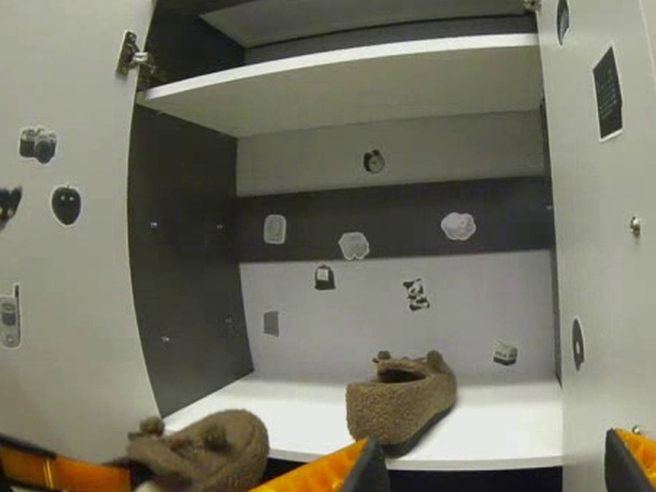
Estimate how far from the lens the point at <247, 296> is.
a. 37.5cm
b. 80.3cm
b.

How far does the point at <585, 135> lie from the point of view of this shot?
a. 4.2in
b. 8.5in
b.

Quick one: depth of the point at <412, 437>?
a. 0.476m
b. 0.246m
a.

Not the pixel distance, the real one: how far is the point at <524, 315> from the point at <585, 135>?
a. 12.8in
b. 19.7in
b.

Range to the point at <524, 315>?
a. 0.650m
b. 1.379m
a.

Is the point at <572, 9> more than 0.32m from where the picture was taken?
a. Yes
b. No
b.

